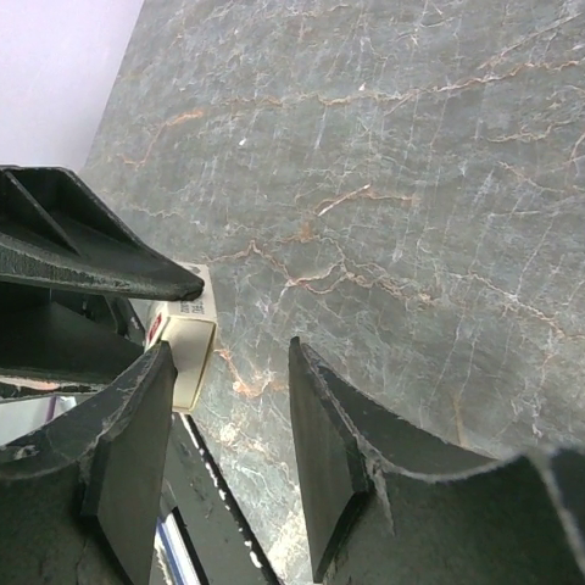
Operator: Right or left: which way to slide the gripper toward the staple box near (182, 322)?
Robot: left
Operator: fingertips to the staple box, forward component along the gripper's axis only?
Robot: 7 millimeters
